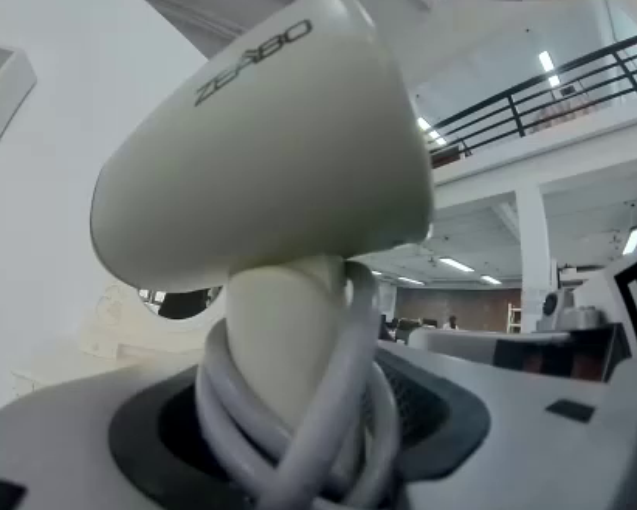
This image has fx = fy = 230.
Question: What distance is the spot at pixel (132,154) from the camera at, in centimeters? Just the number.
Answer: 8

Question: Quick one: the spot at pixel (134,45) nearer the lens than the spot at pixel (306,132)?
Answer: no

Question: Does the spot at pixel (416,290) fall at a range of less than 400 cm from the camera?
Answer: no

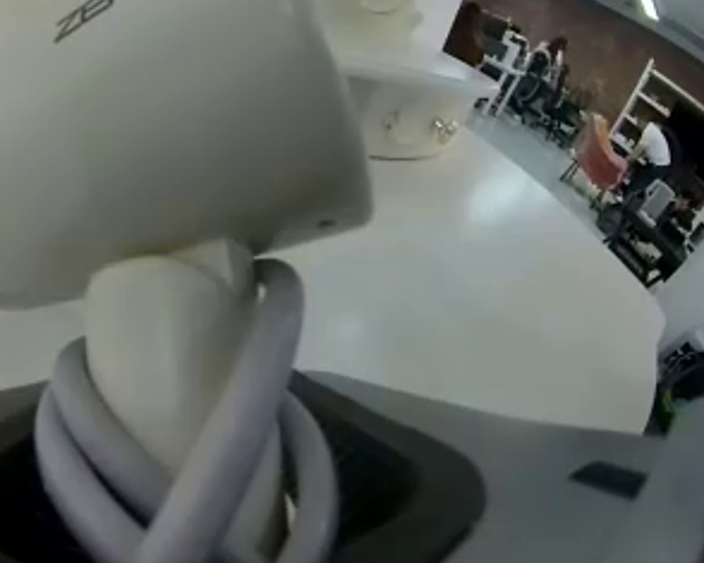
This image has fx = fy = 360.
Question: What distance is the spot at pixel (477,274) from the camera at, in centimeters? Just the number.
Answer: 28

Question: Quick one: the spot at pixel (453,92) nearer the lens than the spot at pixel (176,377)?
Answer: no

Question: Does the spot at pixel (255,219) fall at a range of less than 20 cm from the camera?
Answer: yes

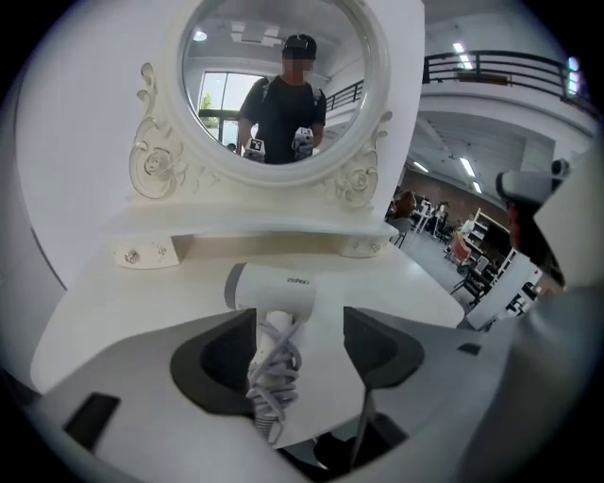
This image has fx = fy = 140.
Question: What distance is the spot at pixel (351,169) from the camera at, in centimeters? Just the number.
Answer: 35

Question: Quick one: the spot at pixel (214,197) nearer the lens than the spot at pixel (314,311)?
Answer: no

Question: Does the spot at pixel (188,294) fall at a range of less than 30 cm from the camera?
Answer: yes

